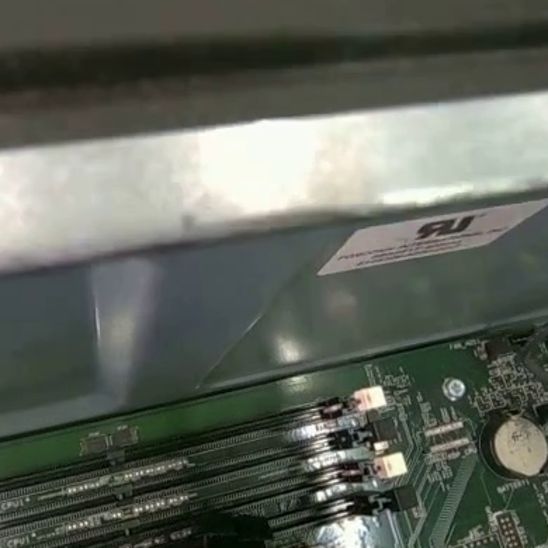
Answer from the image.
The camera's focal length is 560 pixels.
Measured across, the coin battery @ [516, 443] comes to 23 millimeters.
